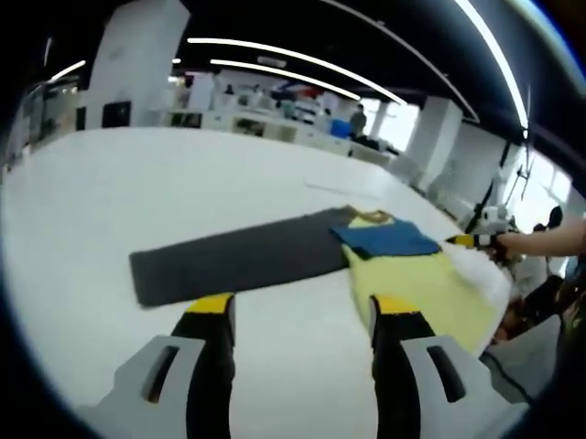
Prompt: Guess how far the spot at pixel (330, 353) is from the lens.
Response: About 16.6 centimetres.

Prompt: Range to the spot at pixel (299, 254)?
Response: About 29.2 centimetres.

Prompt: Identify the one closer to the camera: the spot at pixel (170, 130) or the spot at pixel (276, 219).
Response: The spot at pixel (276, 219).

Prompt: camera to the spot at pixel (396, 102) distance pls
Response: About 450.7 centimetres.

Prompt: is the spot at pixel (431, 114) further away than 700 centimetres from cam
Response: Nope.

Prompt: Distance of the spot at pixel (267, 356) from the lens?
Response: About 14.9 centimetres.

